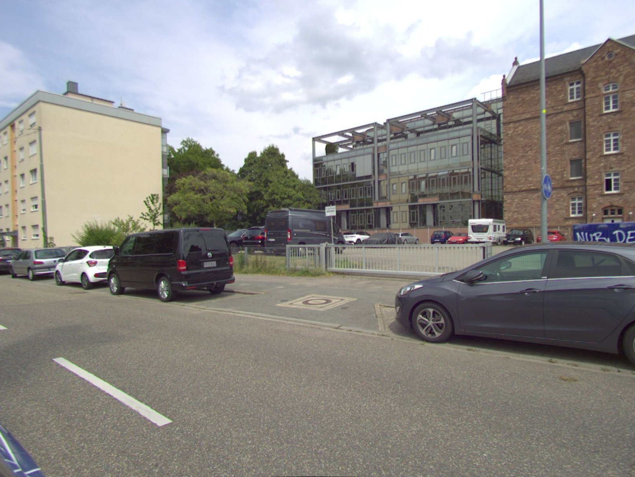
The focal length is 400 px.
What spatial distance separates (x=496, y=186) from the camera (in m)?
50.1

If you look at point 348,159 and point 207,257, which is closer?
point 207,257

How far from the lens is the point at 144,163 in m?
46.2

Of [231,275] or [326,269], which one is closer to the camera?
[231,275]

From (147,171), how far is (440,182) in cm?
3552

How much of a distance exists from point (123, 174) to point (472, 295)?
46136 millimetres

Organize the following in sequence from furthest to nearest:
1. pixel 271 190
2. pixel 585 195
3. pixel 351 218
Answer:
pixel 351 218 → pixel 271 190 → pixel 585 195

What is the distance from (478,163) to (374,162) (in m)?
14.3

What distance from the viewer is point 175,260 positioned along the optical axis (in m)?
10.3

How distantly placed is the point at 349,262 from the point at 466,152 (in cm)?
3832

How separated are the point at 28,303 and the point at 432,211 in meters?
47.0

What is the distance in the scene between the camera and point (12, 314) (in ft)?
26.8

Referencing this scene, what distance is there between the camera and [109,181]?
1697 inches

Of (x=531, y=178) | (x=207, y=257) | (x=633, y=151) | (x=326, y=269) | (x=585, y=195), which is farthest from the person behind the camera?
(x=531, y=178)

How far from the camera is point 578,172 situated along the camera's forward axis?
1596 inches

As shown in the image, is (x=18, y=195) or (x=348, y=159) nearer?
(x=18, y=195)

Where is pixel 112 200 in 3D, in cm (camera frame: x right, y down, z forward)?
(-2246, -403, 4336)

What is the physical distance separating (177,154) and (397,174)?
98.5ft

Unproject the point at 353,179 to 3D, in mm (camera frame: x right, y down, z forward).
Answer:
(5319, -8467, 58455)

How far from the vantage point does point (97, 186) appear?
42134 mm

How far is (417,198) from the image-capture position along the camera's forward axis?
170ft

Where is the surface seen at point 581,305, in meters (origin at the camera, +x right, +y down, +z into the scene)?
(3.23, 0.79, 4.86)

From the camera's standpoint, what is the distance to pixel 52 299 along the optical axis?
10428 millimetres
